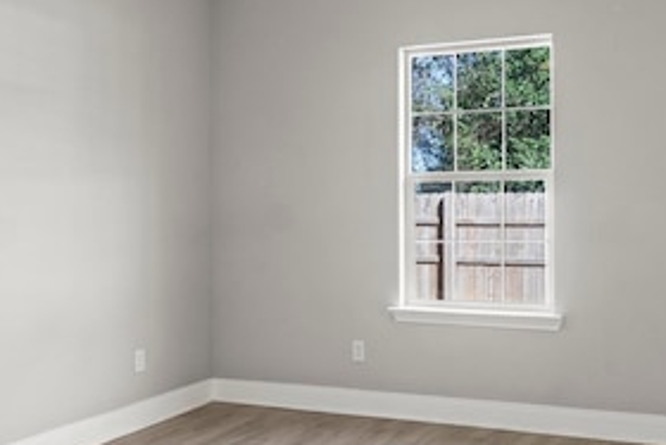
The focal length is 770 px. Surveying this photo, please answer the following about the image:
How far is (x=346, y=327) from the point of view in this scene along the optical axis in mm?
4775

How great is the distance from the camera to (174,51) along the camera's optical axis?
490 cm

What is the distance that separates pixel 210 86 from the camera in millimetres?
5206

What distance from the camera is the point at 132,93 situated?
458cm

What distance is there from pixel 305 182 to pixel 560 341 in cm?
183

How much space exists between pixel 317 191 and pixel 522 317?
1492 millimetres

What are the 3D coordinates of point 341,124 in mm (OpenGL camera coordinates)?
(66, 604, -4783)

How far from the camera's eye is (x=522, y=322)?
13.8ft

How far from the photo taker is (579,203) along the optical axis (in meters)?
4.10

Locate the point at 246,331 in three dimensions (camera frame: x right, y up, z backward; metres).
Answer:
(-0.54, -0.70, -5.11)

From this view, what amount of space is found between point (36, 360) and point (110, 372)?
0.52 metres

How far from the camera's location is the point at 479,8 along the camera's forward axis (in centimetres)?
435

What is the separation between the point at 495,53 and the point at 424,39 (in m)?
0.43

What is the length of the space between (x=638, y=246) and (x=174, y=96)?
2897mm

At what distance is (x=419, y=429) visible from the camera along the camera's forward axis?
171 inches

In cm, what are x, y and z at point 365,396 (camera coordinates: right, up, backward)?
(21, -104, -470)

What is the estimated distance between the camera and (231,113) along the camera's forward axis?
203 inches

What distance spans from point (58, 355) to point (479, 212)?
238 cm
